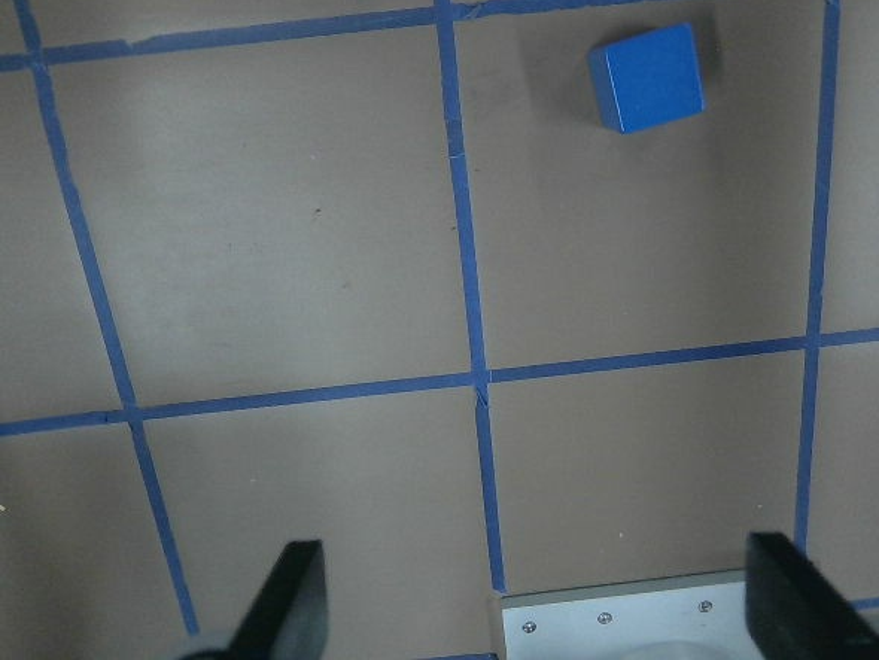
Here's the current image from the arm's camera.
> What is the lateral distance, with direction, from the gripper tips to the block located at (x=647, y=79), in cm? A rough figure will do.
8 to the right
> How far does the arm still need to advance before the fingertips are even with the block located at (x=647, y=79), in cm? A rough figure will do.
24
